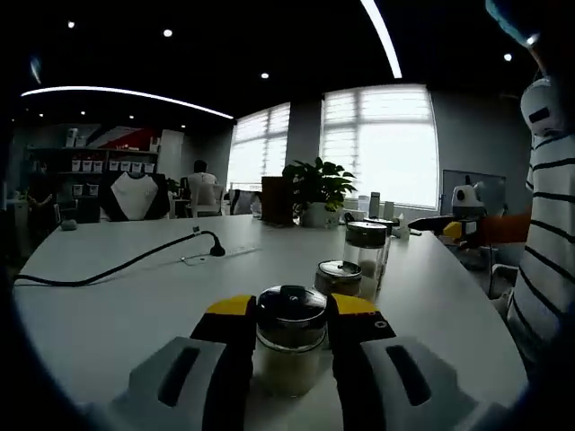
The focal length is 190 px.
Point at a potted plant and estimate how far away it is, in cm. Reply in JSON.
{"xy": [317, 193], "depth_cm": 96.0}
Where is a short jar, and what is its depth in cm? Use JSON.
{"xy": [339, 277], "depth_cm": 15.1}
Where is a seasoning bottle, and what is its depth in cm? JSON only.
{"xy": [291, 346], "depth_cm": 9.1}
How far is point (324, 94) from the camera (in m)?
2.681
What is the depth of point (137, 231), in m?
0.504
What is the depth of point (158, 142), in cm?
366.0
